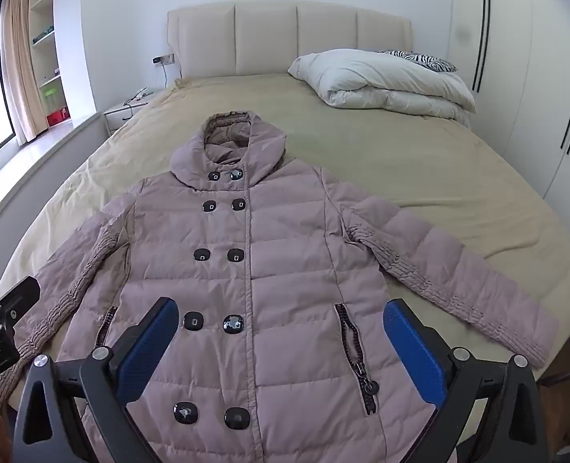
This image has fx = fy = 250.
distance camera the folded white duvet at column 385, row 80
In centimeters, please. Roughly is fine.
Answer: I'd say 96 cm.
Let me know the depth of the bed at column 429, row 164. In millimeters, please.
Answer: Roughly 664 mm.
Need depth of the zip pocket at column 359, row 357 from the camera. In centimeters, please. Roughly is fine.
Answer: About 27 cm from the camera.
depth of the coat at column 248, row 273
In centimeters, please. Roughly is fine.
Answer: 36 cm, roughly.
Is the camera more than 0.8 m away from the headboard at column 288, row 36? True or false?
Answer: true
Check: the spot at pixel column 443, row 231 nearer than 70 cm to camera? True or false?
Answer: true
